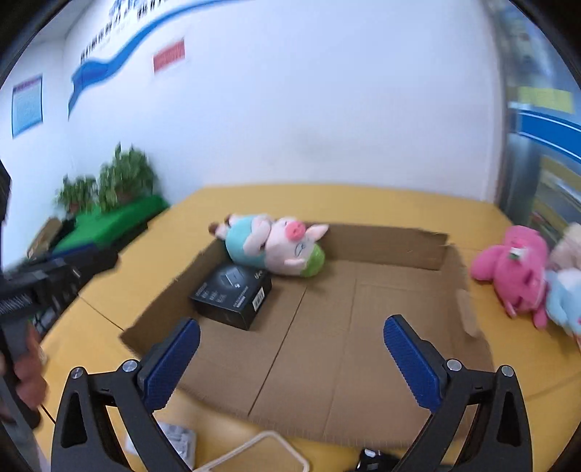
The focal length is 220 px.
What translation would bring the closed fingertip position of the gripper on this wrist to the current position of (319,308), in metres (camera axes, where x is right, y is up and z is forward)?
(0.044, -0.051, 0.213)

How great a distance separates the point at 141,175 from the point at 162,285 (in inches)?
33.61

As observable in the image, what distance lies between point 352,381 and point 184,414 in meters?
0.222

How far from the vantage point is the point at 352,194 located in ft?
2.409

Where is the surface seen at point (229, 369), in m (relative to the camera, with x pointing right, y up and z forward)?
(-0.083, -0.157, 0.263)

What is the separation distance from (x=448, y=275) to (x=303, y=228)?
11.23 inches

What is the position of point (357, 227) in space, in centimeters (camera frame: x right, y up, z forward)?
(12.3, 4.7, 40.2)

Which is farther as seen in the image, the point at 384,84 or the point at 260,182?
the point at 260,182

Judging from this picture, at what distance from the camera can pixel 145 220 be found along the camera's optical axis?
3.462ft

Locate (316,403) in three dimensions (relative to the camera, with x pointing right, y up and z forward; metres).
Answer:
(0.030, -0.177, 0.217)

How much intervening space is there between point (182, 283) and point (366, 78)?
0.817 m

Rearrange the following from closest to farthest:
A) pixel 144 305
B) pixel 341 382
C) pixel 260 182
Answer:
pixel 341 382 < pixel 144 305 < pixel 260 182

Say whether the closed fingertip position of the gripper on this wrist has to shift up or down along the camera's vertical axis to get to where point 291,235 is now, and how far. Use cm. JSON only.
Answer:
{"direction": "up", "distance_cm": 6.4}

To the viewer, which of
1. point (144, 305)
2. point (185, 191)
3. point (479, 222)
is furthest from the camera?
point (185, 191)

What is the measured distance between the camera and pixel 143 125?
0.867 metres

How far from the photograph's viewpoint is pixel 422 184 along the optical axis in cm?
72.8

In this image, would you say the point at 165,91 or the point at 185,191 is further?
the point at 185,191

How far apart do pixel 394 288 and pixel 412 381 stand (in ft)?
1.025

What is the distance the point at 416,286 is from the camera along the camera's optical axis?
0.347m

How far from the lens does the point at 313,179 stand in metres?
0.853

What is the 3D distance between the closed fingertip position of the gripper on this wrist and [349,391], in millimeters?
175

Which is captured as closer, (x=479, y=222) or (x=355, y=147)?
(x=479, y=222)

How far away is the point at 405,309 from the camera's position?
0.312 m

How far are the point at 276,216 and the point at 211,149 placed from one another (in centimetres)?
53.7

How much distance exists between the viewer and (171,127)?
2.794ft

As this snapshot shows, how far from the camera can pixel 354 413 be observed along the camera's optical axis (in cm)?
19.9

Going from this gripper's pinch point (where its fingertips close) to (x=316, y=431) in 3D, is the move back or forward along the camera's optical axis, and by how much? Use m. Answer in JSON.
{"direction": "forward", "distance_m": 0.058}
